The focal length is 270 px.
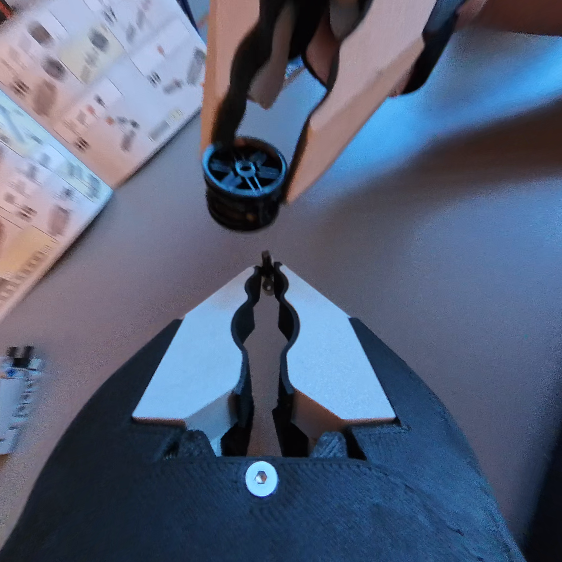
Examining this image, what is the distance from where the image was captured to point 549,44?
0.744ft

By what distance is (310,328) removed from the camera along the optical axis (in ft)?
0.297

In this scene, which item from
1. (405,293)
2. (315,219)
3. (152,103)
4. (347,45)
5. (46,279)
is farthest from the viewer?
(152,103)

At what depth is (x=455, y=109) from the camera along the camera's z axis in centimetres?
22.0

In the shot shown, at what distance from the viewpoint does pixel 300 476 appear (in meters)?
0.049

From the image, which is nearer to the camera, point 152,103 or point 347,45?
point 347,45

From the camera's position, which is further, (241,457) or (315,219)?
(315,219)

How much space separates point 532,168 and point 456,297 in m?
0.105

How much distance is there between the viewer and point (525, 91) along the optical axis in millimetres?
212

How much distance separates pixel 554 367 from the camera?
0.133m

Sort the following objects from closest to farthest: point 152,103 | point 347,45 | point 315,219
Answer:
point 347,45 → point 315,219 → point 152,103

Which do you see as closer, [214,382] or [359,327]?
[214,382]

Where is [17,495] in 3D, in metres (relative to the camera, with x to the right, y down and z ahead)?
(-0.171, 0.140, 0.160)

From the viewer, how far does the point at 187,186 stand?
0.258m

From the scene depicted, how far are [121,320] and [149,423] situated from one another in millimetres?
173

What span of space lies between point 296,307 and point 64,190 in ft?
0.861

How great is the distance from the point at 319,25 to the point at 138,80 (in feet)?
0.724

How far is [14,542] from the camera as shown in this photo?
0.138 ft

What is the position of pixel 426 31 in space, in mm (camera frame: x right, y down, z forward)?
(45, -77, 88)

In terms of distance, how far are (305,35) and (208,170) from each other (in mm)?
92

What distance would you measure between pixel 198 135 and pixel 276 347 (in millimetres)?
247

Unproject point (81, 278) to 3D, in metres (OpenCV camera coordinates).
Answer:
(-0.182, -0.001, 0.236)

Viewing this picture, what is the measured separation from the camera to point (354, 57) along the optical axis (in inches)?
3.54
